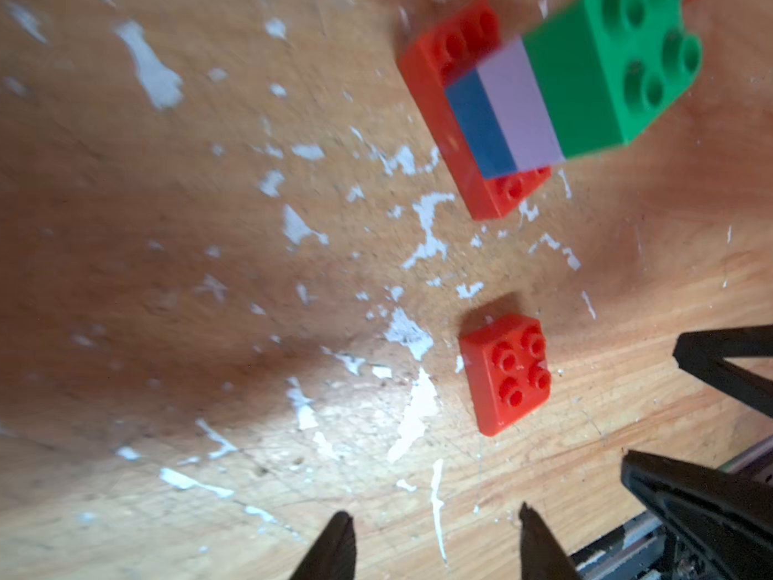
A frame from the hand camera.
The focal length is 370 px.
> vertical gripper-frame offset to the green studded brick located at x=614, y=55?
3.9 inches up
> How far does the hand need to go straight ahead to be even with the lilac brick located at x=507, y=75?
2.3 inches
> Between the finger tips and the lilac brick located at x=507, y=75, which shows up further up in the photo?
the lilac brick located at x=507, y=75
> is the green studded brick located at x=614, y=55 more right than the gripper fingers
yes
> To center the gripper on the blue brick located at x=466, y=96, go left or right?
right
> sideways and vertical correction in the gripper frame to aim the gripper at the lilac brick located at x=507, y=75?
0.8 inches to the right, then 3.8 inches up
